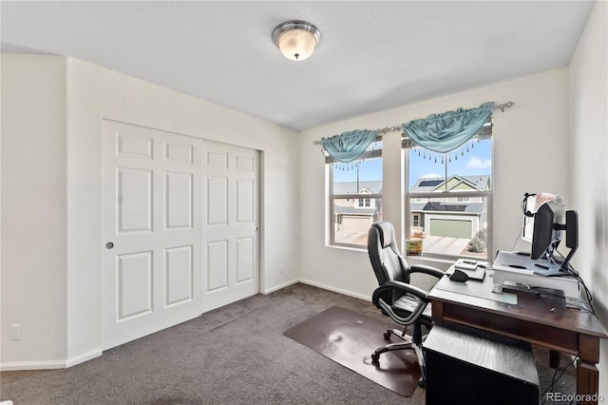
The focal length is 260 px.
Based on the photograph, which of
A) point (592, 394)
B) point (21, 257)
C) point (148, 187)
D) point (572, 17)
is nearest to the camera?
point (592, 394)

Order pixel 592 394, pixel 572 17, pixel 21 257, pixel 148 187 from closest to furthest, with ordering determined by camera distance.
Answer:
pixel 592 394, pixel 572 17, pixel 21 257, pixel 148 187

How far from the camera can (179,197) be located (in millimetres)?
2697

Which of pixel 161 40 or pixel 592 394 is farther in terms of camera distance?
pixel 161 40

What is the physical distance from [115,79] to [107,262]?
159cm

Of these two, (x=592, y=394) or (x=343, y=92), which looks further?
(x=343, y=92)

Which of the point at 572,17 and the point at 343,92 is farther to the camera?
the point at 343,92

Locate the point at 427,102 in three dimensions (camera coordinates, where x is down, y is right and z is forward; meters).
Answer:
(-1.10, 1.35, 2.82)

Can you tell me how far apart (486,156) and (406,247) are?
1.24 meters

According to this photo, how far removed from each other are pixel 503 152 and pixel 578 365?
188 cm

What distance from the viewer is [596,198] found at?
1473 millimetres

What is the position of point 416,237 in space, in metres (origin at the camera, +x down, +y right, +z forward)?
(0.40, 1.31, 3.00)

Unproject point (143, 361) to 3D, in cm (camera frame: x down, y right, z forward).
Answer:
(126, -127, 205)

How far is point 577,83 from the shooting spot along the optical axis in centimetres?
187

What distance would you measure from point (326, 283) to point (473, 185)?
223 centimetres

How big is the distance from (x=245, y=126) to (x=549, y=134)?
3065mm

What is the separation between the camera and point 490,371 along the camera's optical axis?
1.17 meters

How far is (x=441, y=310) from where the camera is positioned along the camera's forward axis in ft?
4.77

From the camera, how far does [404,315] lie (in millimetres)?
1860

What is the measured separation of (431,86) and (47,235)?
3.49 metres

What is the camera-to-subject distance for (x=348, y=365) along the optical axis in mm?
1989

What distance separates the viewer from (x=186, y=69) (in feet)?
7.13

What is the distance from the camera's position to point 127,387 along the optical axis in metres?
1.77
